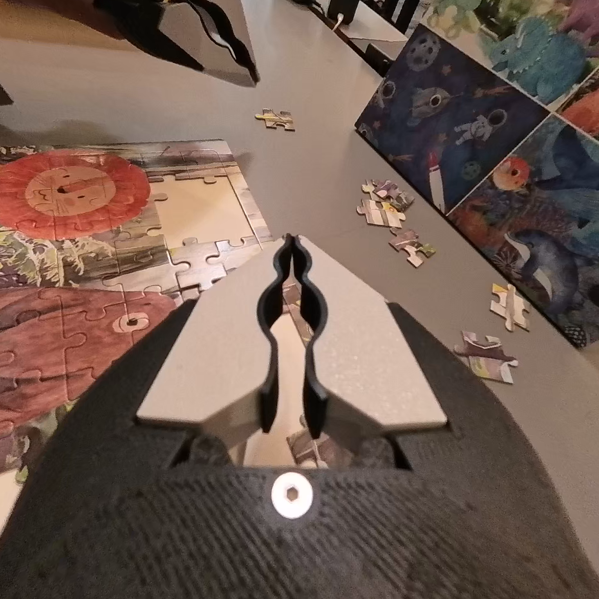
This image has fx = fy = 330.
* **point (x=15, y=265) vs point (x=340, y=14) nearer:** point (x=15, y=265)
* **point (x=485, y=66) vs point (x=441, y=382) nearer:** point (x=441, y=382)
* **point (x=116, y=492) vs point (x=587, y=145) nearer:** point (x=116, y=492)
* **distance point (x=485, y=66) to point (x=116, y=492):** 365 millimeters
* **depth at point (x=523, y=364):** 251 millimeters
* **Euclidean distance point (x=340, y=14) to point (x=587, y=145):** 496 millimeters
